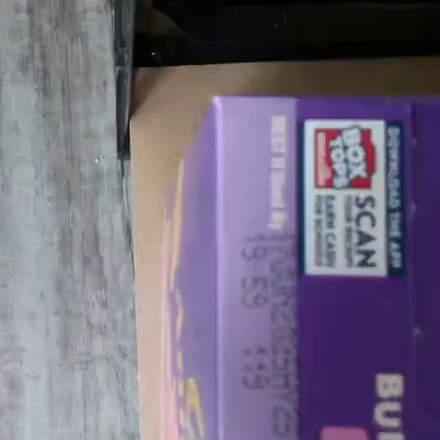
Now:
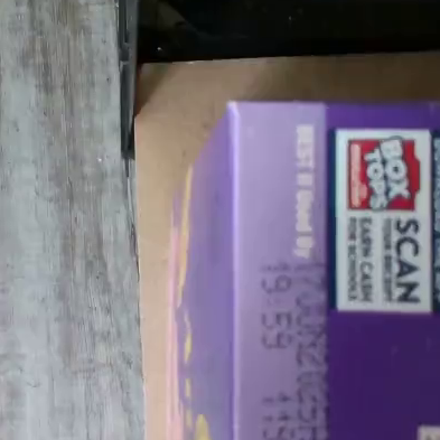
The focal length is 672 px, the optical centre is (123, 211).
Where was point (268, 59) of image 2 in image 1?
[257, 64]
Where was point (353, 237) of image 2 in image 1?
[319, 212]
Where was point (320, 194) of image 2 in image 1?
[291, 175]
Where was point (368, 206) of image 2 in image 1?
[332, 185]
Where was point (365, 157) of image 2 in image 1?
[329, 143]
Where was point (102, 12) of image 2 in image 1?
[98, 20]
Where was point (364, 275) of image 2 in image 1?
[328, 245]
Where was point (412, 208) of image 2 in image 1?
[369, 187]
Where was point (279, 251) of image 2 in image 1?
[256, 224]
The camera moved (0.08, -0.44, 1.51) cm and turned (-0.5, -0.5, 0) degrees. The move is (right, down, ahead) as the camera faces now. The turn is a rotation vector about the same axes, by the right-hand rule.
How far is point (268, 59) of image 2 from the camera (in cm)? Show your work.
Same point in image 1: (257, 64)
Lens distortion: small
Corrected for the turn = (257, 64) rotated by (0.5, 0.5, 0) degrees = (263, 58)
Shift in x = 263 − 268 = -5 px, too small to triangulate
Depth ≈ 30.0 cm
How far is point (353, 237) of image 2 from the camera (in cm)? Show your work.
Same point in image 1: (319, 212)
Lens distortion: small
Corrected for the turn = (319, 212) rotated by (0.5, 0.5, 0) degrees = (325, 206)
Shift in y = 206 − 237 = -31 px
Pixels from centre = 206 − 211 = -5 px
Depth = (focal length × move down − pixels from centre × move ahead) ÷ shift = (672 × (-0.44) − (-5) × 1.51) ÷ (-31) = (-295.68 − (-7.55)) ÷ (-31) = -288.13 ÷ (-31) = 9.3 cm
